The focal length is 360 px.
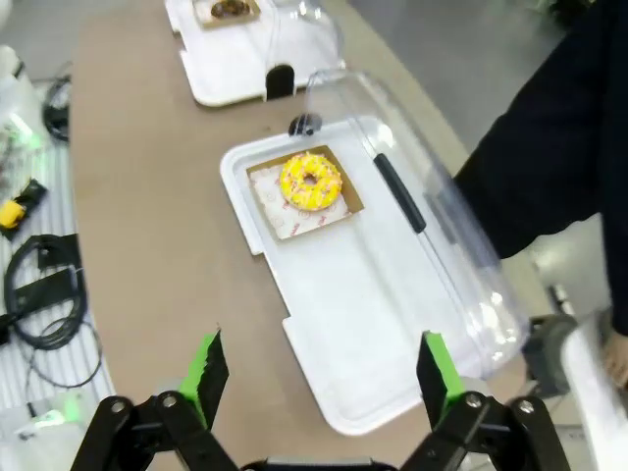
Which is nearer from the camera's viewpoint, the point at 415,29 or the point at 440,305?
the point at 440,305

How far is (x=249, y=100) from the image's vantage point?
0.617m

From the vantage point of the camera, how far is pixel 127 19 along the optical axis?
0.681 m

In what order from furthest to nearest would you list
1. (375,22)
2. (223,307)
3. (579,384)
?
1. (375,22)
2. (579,384)
3. (223,307)

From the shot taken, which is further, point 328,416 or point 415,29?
point 415,29

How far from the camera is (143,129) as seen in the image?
562 mm

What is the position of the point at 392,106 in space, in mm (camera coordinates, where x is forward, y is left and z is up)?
(423, -99, 174)

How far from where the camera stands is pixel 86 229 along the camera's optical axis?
1.575 ft

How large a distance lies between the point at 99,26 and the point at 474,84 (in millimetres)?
2309

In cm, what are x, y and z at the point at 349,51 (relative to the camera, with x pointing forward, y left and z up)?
(72.5, -8.0, 43.5)

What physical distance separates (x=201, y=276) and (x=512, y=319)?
0.400 metres

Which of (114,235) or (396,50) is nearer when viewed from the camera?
(114,235)

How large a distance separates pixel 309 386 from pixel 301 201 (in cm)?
26.1

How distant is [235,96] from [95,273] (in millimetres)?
377

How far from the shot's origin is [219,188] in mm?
539

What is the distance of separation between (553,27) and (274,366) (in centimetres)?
479.4

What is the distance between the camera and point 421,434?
1.441ft

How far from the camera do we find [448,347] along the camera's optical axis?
0.493 meters

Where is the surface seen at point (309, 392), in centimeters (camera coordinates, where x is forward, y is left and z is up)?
(44.4, 0.7, -19.9)

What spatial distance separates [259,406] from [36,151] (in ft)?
2.588

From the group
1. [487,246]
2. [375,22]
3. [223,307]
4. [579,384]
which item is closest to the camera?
[487,246]

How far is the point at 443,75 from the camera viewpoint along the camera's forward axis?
2124 mm

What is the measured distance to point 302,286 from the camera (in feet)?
1.612
